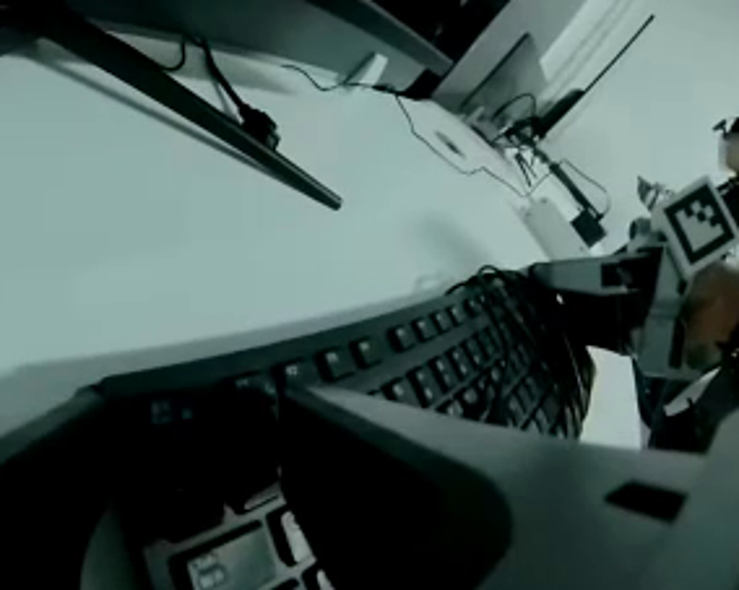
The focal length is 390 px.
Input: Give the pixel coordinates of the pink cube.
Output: I don't see any pink cube in this image.
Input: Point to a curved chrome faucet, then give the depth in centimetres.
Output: I can't see the curved chrome faucet here.
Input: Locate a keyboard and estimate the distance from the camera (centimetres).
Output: (417, 352), 17.4 centimeters
